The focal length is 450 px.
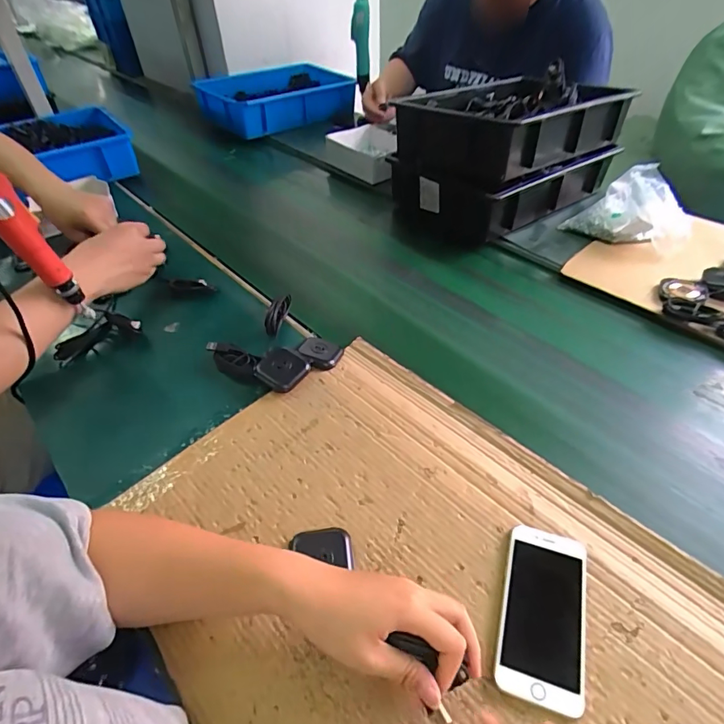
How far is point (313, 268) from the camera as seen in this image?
31.33 inches

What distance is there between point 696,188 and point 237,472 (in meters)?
1.678

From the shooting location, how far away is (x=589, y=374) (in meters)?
0.594

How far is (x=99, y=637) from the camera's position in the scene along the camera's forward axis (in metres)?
0.334

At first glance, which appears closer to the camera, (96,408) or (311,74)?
(96,408)

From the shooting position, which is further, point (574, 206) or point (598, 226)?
point (574, 206)

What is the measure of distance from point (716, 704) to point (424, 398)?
0.358 m

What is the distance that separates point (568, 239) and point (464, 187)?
22.5cm

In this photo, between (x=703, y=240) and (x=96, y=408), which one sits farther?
(x=703, y=240)

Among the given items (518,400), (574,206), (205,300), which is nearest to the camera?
(518,400)

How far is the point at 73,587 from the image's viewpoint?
1.015 ft

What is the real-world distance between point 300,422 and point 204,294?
31.2 cm

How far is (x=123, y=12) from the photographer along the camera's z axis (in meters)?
1.748

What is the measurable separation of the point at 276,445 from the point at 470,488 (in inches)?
8.55

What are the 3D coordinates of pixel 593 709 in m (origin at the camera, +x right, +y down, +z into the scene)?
(0.173, 0.260, 0.335)

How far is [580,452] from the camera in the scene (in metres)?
0.533

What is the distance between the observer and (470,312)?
2.211 feet

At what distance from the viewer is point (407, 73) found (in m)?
1.244

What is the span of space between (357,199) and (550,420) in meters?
0.722

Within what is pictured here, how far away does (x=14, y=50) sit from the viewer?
113.1 cm

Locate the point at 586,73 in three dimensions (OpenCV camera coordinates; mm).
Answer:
(535, -689, 1068)

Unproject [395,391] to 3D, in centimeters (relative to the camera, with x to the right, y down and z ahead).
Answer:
(4.2, 3.7, 57.1)

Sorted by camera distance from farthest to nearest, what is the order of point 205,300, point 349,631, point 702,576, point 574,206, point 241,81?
point 241,81, point 574,206, point 205,300, point 702,576, point 349,631
